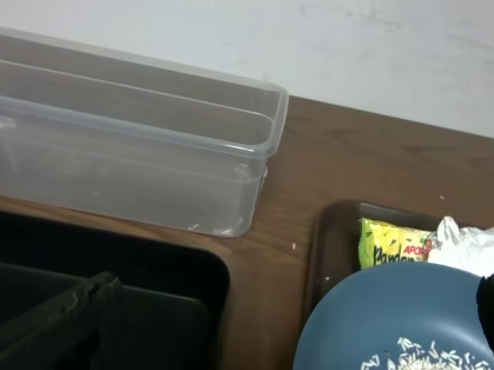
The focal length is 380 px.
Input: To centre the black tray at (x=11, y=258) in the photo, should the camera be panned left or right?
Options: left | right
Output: left
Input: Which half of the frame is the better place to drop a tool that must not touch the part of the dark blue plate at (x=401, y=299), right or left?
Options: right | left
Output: left
